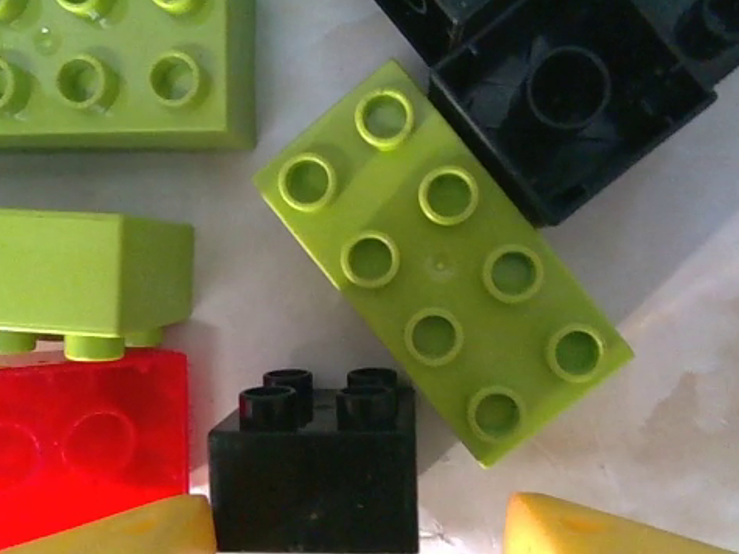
> How much distance separates the camera from point 238,84, in cm? Just the number.
11.0
> Is point 637,511 in excess of 20 cm from the lens? Write 1 for yes and 0 for no.
0
> So which is further, point 100,245 or point 187,369?
point 187,369
> What depth would a depth sensor at the camera report for point 145,427, in cm? Just the number.
11.2
> Let me know the depth of point 682,181. [cm] Just the number.
11.7
> Estimate how far from the lens point 378,388 is. [cm] Just the number.
10.2
